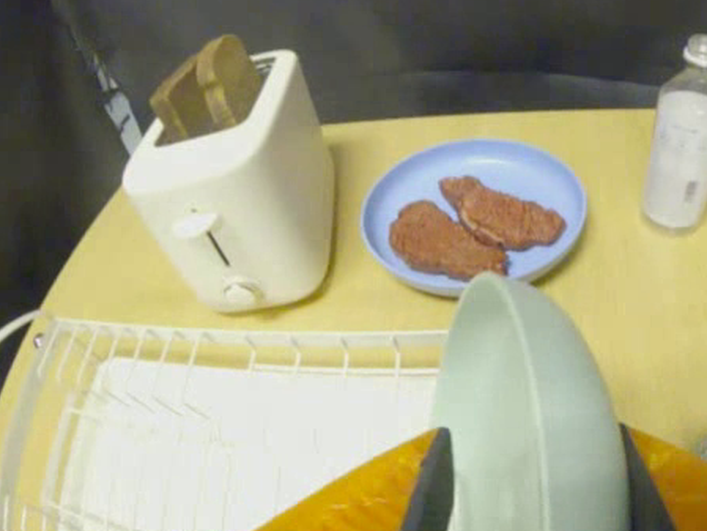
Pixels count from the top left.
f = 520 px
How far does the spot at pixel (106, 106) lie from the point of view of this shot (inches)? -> 34.2 inches
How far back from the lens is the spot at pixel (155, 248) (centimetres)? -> 56.4 centimetres
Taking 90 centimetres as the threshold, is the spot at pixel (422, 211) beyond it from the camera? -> nope
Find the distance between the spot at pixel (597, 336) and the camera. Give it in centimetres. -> 35.3 centimetres
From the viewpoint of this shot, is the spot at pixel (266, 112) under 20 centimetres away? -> nope
